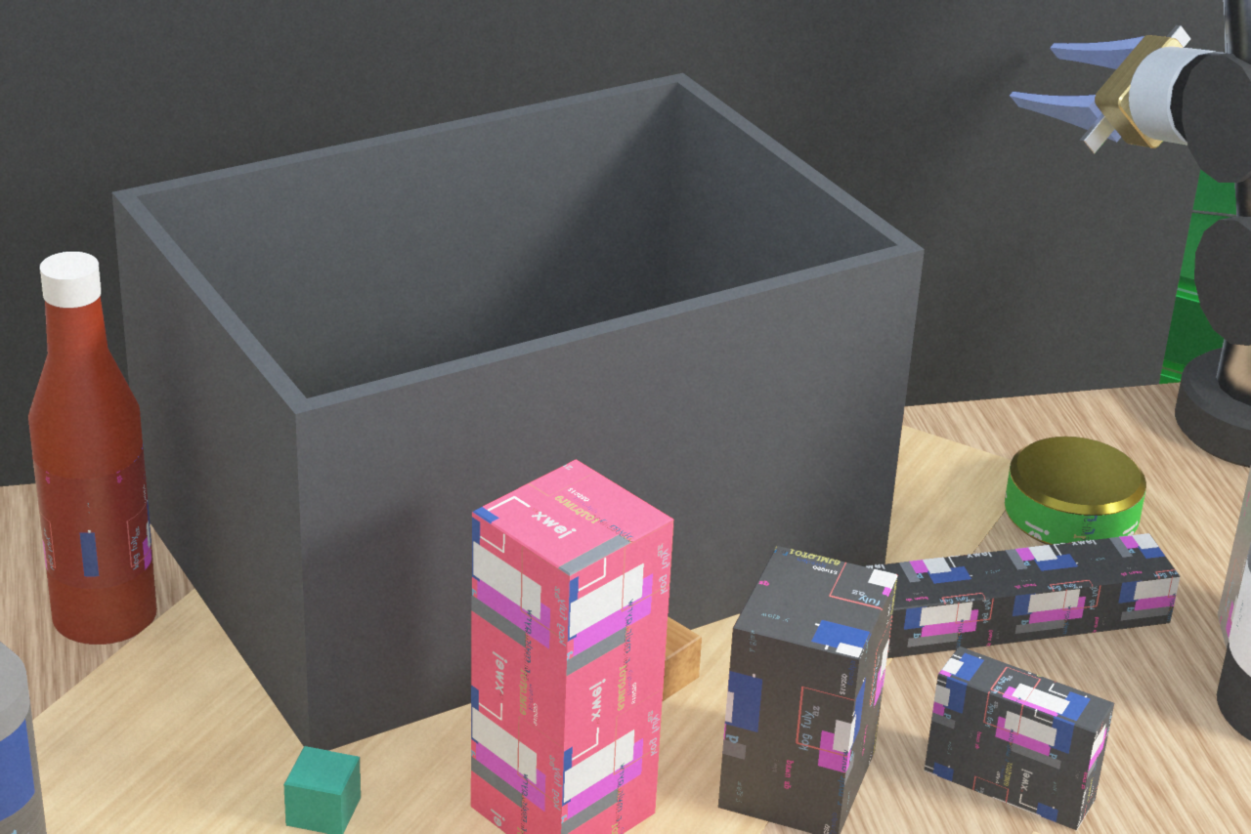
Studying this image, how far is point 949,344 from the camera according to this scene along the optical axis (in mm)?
1899

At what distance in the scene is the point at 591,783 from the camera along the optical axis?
1.173 metres

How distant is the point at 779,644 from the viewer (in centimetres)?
116.5

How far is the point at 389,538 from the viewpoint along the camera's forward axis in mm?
1209

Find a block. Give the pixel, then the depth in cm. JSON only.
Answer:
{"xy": [323, 791], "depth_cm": 119.1}

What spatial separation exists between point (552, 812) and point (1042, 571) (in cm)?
35.7

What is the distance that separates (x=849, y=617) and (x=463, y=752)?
23.3 cm

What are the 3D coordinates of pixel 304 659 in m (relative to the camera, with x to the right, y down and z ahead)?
(-0.168, 0.127, 1.224)

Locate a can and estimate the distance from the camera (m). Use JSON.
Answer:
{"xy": [1074, 490], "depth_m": 1.439}

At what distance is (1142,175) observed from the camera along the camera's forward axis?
1.851 m

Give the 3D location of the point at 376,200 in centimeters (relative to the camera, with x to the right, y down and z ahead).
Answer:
(-15.0, -13.1, 140.7)

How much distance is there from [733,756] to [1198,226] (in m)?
1.329

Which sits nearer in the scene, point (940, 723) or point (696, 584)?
point (940, 723)

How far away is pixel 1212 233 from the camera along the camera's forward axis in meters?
1.503

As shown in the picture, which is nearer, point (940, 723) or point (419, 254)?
point (940, 723)

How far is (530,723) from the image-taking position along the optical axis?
45.51 inches

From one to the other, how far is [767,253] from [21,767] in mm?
557

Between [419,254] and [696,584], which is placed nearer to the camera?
[696,584]

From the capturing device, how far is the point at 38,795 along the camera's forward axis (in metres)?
1.157
